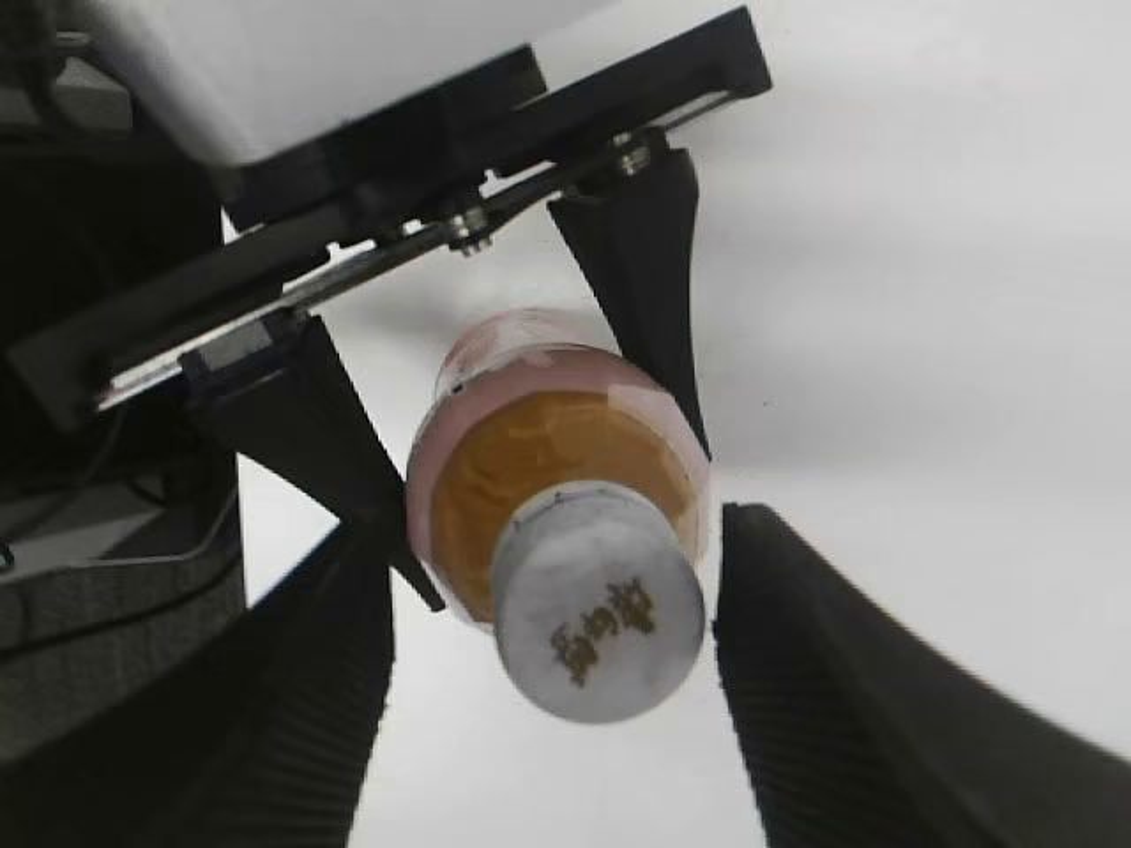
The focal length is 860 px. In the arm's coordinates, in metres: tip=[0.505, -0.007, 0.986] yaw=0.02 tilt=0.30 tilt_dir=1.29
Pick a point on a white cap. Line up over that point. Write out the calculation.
White cap: at (599, 619)
Spot straight below the gripper: (561, 573)
Gap right in the image ≈ 0.004 m
Gap up in the image ≈ -0.002 m
Image right, in the arm's axes = (cos(yaw), sin(yaw)) = (cos(0.02), sin(0.02)) = (1.000, 0.020)
Image up, in the arm's axes = (-sin(yaw), cos(yaw)) = (-0.020, 1.000)
Move = gap right × image right + gap up × image up = 0.004 × (1.000, 0.020) + (-0.002) × (-0.020, 1.000) = (0.004, -0.002) m
Goal = tip + move = (0.505, -0.007) + (0.004, -0.002) = (0.509, -0.009) m
Length of the move = √(0.004² + (-0.002)²) = 0.004 m
Lined up already (within 0.02 m)? 0.004 < 0.02, so yes
